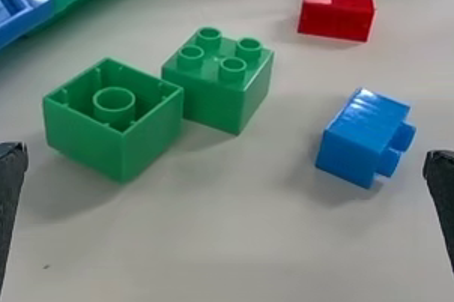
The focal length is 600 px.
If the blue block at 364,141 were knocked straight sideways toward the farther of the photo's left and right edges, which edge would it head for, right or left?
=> Left
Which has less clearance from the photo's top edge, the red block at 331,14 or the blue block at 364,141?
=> The red block
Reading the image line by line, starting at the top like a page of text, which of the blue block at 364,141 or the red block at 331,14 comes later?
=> The blue block
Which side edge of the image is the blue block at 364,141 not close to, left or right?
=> Left
